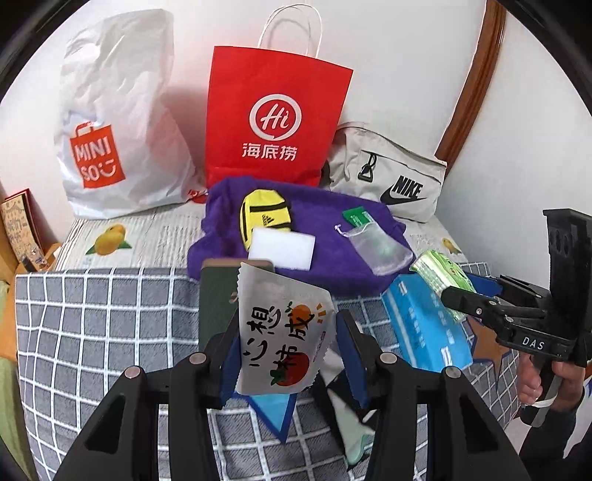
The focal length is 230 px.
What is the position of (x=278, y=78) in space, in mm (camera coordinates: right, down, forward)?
(-21, -274, 269)

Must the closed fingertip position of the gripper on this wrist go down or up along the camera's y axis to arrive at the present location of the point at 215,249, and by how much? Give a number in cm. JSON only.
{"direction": "up", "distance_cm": 4.4}

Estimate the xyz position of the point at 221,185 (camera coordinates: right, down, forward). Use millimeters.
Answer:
(-118, -120, 354)

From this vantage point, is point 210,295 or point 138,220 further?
point 138,220

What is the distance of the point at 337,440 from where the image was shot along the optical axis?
0.179m

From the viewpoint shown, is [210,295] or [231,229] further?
[231,229]

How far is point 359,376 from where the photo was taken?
75 mm

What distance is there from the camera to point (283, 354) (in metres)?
0.103

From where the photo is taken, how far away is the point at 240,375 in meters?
0.102

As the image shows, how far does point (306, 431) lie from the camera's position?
18.3cm

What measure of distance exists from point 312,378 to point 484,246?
0.732 metres

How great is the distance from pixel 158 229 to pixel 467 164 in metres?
0.863

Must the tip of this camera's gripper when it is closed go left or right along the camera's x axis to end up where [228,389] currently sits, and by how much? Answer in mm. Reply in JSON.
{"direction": "left", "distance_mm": 24}

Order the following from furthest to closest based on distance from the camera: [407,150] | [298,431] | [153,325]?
[407,150], [153,325], [298,431]

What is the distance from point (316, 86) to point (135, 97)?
27.0cm

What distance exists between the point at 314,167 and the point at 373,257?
0.202 meters

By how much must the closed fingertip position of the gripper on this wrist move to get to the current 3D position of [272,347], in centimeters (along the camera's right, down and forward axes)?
(-0.9, 0.8, -3.0)

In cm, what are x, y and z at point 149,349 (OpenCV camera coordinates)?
(-15.4, 9.9, 19.5)

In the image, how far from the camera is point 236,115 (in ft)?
1.003

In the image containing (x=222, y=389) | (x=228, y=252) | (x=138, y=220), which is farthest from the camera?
(x=138, y=220)

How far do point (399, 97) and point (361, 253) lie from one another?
453 millimetres

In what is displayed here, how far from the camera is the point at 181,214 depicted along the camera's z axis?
0.348 metres

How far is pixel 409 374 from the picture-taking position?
0.065 metres

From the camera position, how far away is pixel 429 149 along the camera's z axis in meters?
0.601

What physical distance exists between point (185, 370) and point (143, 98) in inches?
11.83

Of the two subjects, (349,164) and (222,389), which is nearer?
(222,389)

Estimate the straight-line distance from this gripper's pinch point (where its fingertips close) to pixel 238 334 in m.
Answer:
0.043
